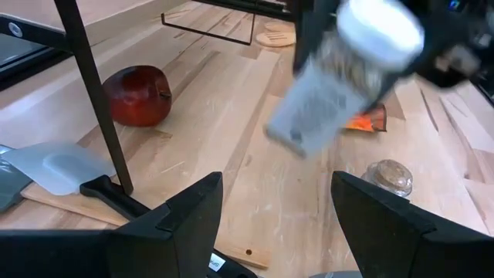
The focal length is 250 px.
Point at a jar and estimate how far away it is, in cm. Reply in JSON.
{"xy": [369, 47], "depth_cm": 12.2}
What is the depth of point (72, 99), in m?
0.32
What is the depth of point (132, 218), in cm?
20.1
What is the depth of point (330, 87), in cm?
14.4
